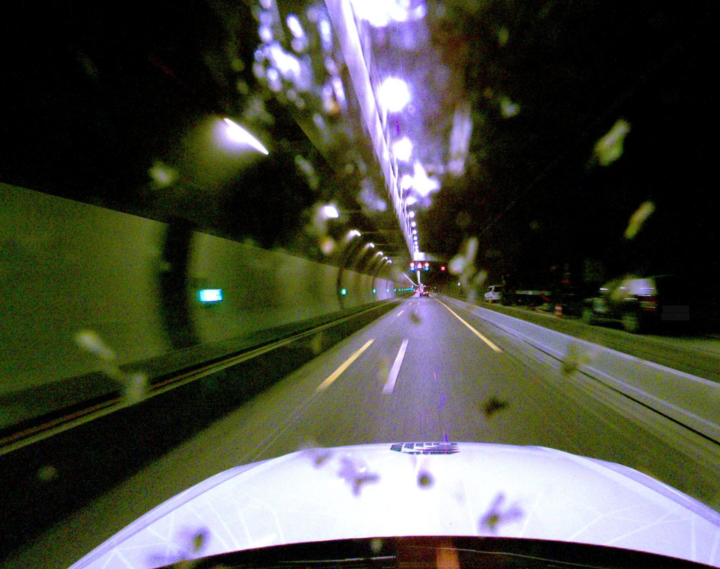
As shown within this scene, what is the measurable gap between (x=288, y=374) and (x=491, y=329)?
30.4 feet

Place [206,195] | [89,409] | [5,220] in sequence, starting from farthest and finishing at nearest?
[206,195]
[5,220]
[89,409]

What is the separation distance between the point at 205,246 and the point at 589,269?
1700 centimetres

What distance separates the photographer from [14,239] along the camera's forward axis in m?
7.03

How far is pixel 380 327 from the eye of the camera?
16679 millimetres

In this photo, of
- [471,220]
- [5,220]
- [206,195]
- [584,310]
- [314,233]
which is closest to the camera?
[5,220]

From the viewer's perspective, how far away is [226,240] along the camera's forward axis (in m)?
13.2

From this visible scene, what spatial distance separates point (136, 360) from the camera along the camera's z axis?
29.9 ft

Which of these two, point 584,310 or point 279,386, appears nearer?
point 279,386

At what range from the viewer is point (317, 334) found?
14.6 metres

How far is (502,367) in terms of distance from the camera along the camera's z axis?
7.57 meters

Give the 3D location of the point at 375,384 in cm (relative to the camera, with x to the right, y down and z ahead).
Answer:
(31, 164, 683)

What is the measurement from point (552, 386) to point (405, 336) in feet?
24.3

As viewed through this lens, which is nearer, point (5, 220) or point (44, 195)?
point (5, 220)

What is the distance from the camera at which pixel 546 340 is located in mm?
9138

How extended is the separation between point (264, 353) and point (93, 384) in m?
3.88

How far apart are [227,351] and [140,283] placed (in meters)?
2.44

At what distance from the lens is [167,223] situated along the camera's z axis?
10.3 m

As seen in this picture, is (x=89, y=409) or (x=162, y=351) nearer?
(x=89, y=409)

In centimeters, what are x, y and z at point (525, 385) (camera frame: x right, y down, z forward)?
(262, 157, 615)

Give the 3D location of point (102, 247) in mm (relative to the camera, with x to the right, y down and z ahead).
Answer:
(-4827, -693, 8694)

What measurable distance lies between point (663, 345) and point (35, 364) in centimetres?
1303

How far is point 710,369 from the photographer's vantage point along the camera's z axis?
21.7 ft
